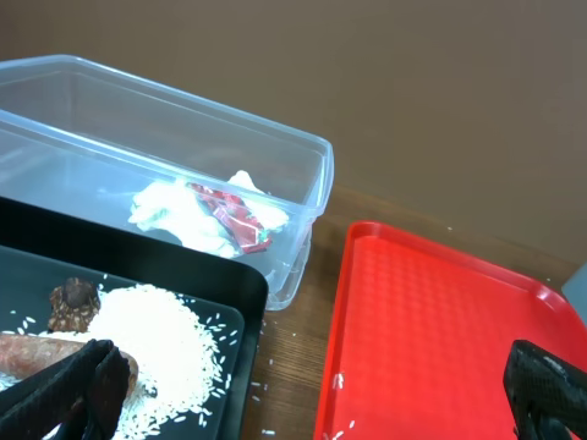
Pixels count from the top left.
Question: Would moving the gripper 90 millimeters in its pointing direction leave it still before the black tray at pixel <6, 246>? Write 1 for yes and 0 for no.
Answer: 1

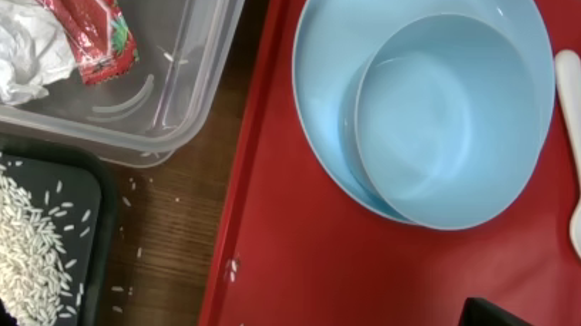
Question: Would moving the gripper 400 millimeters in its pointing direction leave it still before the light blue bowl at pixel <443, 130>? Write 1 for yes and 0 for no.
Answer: 0

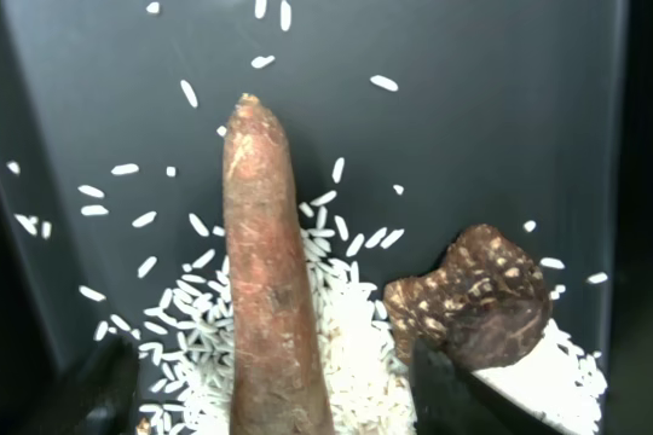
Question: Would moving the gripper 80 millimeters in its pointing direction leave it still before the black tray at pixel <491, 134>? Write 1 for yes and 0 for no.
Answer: 0

